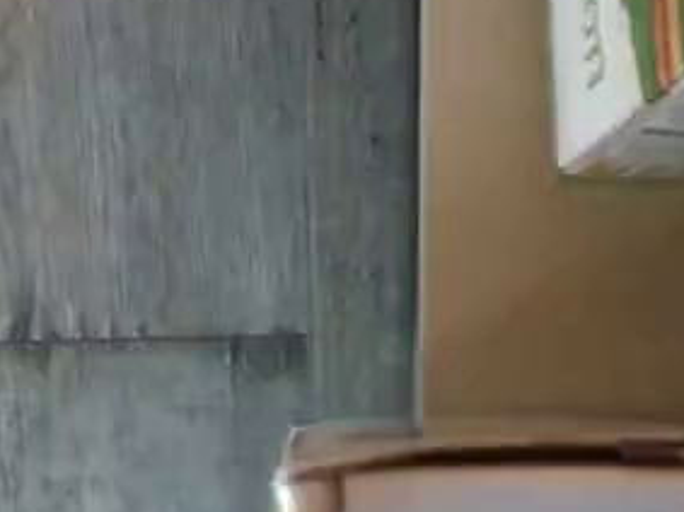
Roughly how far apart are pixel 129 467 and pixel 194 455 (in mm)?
18

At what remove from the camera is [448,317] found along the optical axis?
1.058 feet

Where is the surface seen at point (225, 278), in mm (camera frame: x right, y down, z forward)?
(-32, 6, 402)

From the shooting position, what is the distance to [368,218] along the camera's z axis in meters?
0.40

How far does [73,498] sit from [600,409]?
15.4 cm

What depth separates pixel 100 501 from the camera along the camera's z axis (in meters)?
0.39

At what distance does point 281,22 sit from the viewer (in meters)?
0.41

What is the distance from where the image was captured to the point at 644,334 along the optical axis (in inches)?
12.63

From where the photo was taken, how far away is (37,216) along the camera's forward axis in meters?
0.40

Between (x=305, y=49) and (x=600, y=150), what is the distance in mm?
138

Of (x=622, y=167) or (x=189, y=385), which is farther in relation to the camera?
(x=189, y=385)

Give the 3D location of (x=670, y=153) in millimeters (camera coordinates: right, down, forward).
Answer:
(64, -20, 290)

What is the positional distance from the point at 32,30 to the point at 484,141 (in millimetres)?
148

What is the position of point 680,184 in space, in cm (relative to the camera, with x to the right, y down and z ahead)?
(7.4, -1.5, 32.5)

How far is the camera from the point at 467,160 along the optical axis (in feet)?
1.07

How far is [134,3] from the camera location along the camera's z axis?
0.41 m

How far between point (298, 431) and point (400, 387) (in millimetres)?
31

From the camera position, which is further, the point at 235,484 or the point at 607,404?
the point at 235,484

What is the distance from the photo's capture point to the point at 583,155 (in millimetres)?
300

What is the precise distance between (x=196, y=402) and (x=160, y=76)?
0.299 ft
